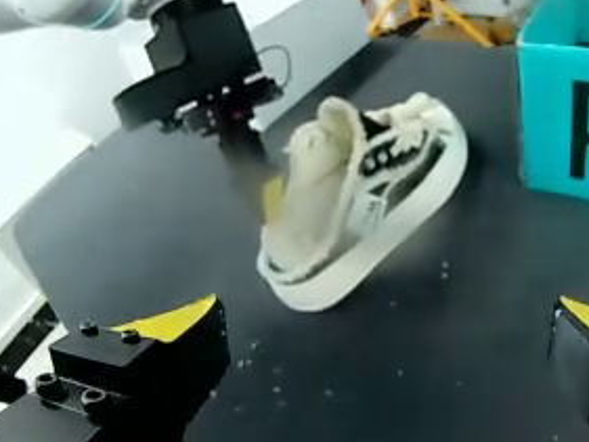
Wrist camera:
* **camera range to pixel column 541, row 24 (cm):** 33.0
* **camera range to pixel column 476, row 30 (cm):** 192.8
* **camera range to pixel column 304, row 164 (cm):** 39.6
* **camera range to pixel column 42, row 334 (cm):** 163.0
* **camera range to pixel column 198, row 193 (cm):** 57.9
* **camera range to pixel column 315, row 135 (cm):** 39.7
